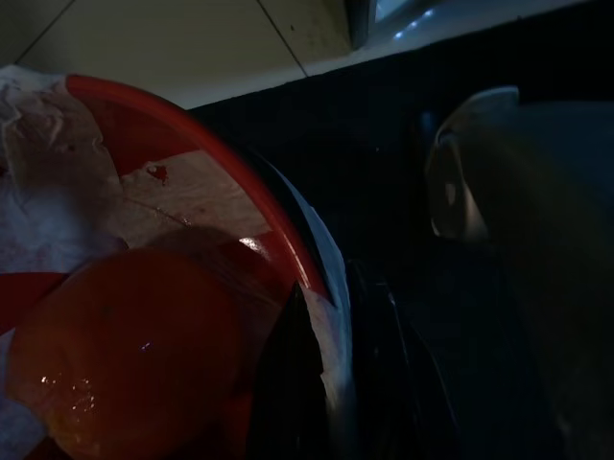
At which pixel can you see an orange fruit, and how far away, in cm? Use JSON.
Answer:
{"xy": [116, 356], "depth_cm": 9.6}

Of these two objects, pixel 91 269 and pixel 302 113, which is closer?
pixel 91 269

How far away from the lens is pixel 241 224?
0.399ft

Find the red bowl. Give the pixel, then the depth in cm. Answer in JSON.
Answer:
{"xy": [191, 183], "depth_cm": 11.5}

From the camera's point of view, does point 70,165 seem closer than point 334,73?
Yes

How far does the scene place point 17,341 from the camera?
103mm

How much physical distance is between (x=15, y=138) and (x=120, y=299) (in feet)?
0.168

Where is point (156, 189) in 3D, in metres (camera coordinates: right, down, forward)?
(-0.047, -0.013, 0.120)

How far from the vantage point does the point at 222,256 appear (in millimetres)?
131

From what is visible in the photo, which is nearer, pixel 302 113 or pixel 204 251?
pixel 204 251

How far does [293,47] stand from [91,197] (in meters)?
0.518

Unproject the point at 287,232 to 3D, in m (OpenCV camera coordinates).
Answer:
(-0.004, 0.000, 0.071)

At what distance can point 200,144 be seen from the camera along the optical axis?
73 mm

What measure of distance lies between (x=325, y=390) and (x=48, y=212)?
11.0 cm

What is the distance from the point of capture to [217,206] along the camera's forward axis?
120mm

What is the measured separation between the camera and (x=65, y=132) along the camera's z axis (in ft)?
0.326

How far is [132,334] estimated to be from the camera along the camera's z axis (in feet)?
0.324

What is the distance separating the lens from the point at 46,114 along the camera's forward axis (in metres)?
0.092
